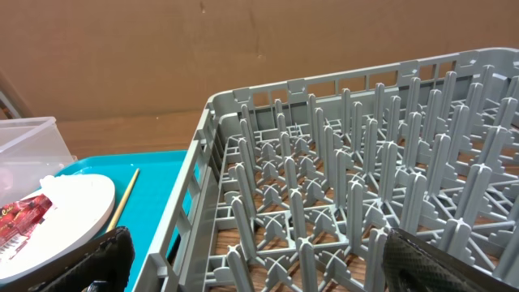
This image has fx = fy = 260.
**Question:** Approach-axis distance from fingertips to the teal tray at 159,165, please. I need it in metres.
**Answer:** About 0.347 metres.

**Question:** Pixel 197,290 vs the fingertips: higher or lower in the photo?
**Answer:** Lower.

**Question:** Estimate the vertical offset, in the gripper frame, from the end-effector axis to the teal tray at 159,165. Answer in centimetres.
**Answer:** Down: 16.1 centimetres.

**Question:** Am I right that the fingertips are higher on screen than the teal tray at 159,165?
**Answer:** No.

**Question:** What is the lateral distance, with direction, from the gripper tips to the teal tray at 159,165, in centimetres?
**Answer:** Left: 18.1 centimetres.

